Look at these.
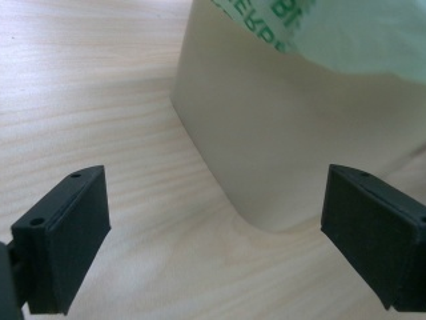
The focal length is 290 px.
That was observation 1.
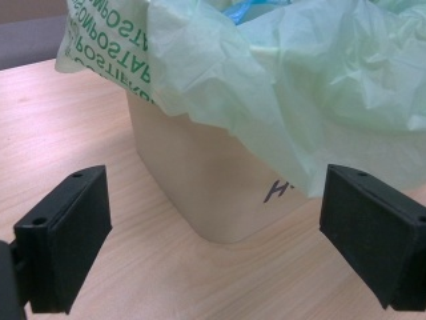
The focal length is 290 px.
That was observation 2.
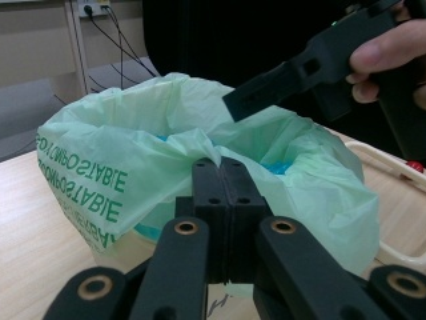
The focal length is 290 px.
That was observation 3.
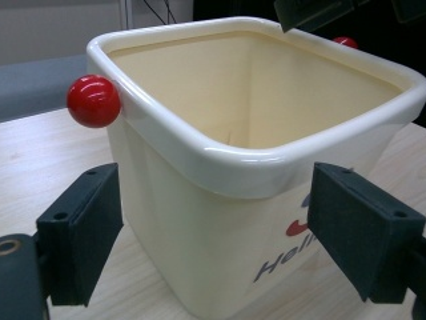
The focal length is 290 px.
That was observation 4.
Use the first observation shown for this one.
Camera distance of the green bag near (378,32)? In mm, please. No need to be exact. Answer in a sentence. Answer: I'd say 87 mm.
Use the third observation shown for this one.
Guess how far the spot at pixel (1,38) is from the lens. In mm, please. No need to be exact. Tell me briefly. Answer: Around 1205 mm.
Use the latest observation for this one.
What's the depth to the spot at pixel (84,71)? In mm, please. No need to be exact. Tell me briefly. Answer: 2051 mm or so.
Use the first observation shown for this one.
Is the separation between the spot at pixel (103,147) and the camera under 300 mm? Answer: yes
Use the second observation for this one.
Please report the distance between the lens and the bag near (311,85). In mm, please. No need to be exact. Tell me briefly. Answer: Roughly 126 mm.
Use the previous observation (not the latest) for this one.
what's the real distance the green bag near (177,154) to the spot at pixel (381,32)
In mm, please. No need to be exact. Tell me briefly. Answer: Best guess: 141 mm.
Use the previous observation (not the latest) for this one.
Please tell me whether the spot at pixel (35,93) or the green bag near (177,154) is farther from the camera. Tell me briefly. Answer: Looks like the spot at pixel (35,93).
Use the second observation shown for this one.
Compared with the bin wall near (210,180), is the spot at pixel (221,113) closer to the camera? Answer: yes
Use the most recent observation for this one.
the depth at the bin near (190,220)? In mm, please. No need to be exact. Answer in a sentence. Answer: I'd say 132 mm.
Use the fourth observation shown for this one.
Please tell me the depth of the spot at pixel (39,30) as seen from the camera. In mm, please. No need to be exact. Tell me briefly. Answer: Approximately 1261 mm.
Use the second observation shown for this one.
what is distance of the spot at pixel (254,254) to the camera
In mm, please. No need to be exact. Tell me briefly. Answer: Approximately 205 mm.
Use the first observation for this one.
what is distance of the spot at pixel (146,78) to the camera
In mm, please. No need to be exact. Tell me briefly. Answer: Close to 231 mm.
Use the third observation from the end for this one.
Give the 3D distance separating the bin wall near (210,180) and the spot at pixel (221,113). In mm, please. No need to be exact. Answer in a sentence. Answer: It comes to 58 mm.
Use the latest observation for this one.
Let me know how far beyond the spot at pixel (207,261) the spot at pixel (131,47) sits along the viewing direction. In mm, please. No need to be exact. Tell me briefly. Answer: 45 mm behind.
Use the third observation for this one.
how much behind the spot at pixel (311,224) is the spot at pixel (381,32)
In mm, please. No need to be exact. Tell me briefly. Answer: 31 mm farther.
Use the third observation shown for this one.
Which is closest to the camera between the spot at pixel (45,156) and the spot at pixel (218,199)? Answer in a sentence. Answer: I'd say the spot at pixel (218,199).
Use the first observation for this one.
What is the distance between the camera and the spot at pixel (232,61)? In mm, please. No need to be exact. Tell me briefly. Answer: 155 mm.
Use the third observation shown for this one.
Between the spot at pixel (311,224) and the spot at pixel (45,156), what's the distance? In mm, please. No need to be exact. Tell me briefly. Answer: ~158 mm
